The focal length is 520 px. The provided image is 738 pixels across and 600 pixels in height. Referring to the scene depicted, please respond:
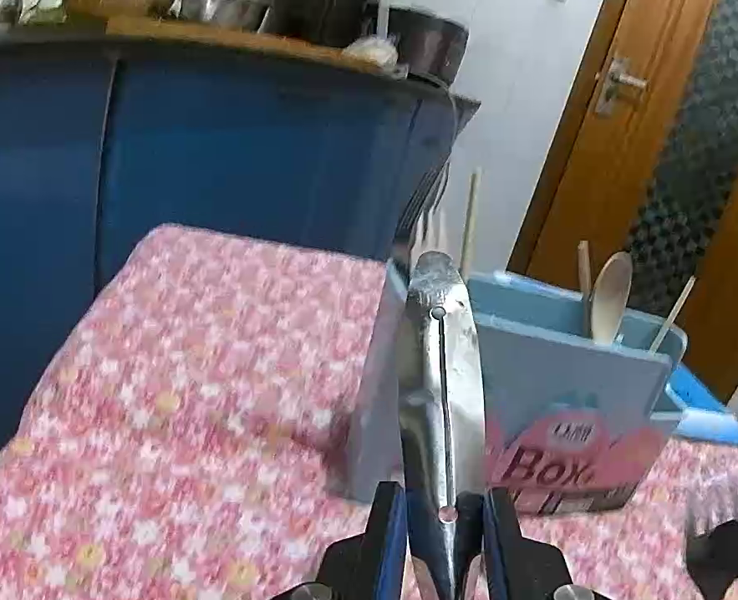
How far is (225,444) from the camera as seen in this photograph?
26.5 cm

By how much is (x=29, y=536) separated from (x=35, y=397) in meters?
0.109

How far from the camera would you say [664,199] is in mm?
1265

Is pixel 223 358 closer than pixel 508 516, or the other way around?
pixel 508 516

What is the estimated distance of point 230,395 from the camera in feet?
0.961

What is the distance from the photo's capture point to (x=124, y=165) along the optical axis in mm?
535

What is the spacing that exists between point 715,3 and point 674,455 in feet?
4.521

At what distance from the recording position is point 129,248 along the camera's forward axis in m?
0.597

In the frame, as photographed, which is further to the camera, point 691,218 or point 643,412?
point 691,218

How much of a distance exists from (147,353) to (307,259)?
235 mm

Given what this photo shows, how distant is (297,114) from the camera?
0.796 metres

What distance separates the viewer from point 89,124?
1.520ft

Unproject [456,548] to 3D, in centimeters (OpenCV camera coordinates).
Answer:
(1.9, 5.6, 10.6)

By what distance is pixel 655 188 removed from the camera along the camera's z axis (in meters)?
1.266

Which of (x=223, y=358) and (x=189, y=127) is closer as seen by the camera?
(x=223, y=358)

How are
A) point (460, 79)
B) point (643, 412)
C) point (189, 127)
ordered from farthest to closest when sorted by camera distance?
point (460, 79) > point (189, 127) > point (643, 412)

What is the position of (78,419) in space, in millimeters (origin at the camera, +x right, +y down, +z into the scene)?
(-170, 61, 258)

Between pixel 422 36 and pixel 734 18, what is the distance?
889 mm

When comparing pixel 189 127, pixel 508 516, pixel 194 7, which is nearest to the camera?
pixel 508 516

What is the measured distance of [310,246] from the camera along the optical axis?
1.025 meters

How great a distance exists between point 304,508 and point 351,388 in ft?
0.355

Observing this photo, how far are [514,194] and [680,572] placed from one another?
141.6 centimetres

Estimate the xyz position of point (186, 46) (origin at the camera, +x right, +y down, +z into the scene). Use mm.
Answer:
(-221, -299, 526)
